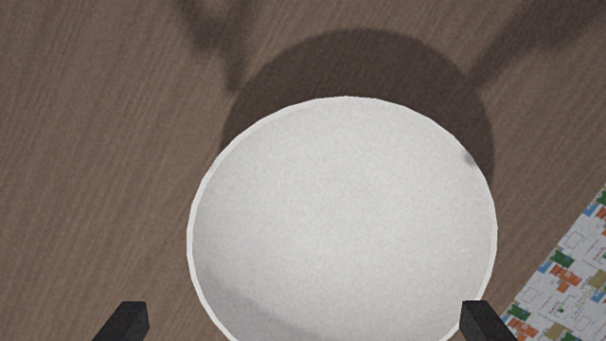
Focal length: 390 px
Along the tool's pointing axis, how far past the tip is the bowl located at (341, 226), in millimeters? 138 mm in the pointing direction.
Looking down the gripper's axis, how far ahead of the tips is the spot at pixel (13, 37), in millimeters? 146 mm in the pointing direction.
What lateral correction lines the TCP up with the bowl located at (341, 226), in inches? My estimate is 1.1 in right.
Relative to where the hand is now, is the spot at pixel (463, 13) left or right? My answer: right.
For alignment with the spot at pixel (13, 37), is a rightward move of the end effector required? no
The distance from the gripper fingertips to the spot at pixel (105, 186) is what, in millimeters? 199 mm in a straight line.
